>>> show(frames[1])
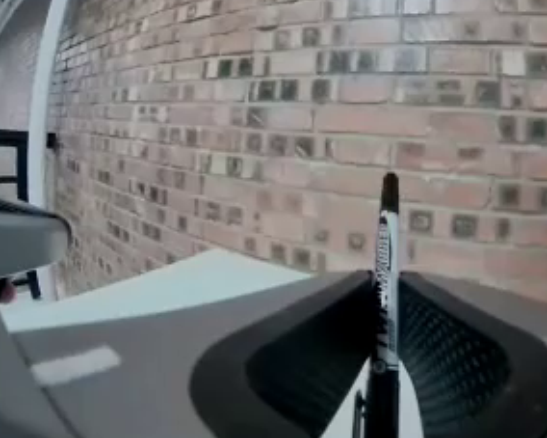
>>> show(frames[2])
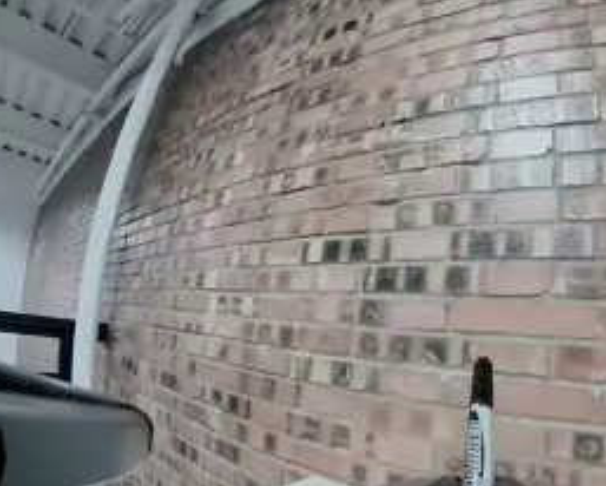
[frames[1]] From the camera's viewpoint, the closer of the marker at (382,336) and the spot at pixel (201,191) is the marker at (382,336).
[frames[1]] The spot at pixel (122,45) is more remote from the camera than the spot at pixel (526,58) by 0.70 m.
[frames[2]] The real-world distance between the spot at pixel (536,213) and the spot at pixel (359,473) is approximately 0.55 m.
